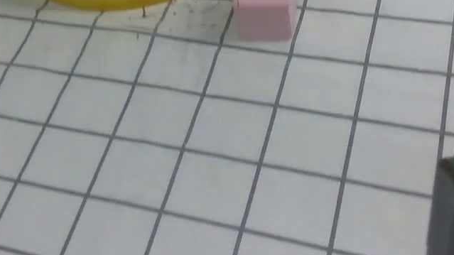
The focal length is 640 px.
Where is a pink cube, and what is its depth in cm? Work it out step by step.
Pixel: (264, 5)
Edges: (235, 4), (295, 4)
Size in pixels = 295 − 235 = 60 px
Physical size ≈ 3.8 cm
Depth = focal length × physical size / size in pixels = 640 × 3.8 / 60 = 40.5 cm
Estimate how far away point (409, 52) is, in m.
0.404
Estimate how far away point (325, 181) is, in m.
0.365
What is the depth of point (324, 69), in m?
0.409
